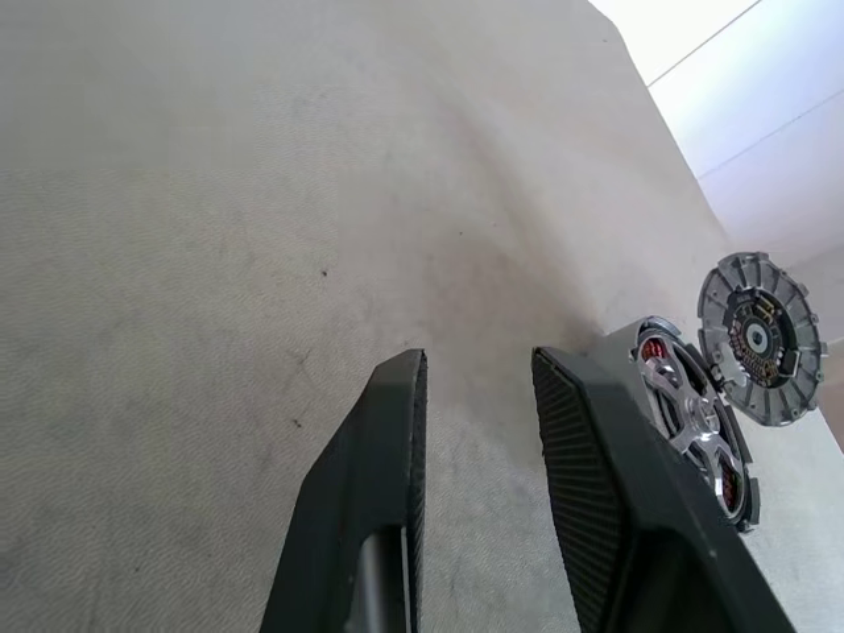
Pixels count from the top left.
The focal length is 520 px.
Relative to the camera, the lid sits at a depth of 23.2 centimeters.
In real life, the lid is about 7.8 centimeters long.
The width across the lid works out to 5.1 centimeters.
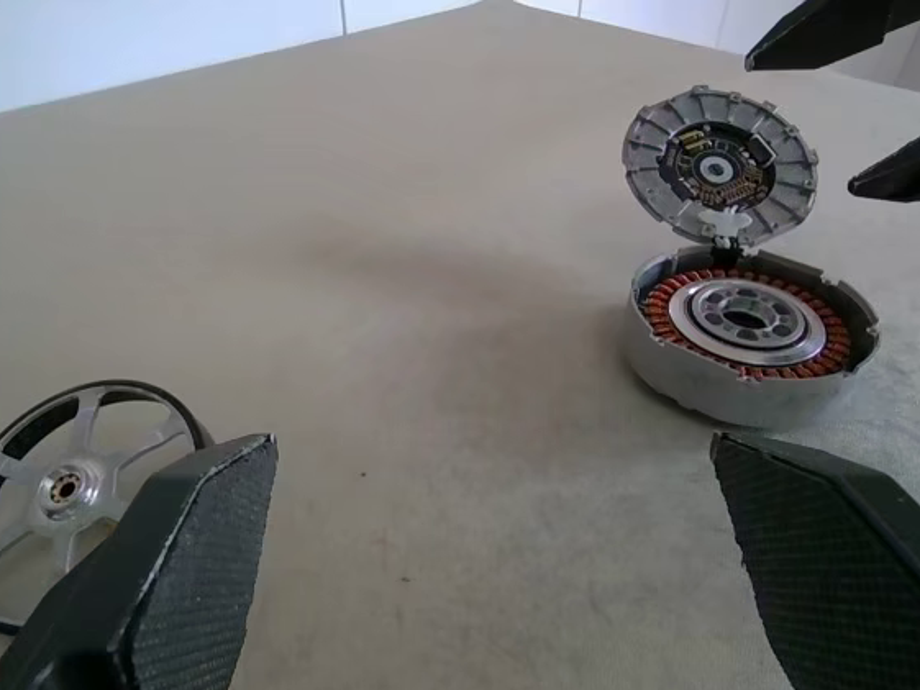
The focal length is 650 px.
Relative to the camera, the lid sits at a depth of 29.4 centimeters.
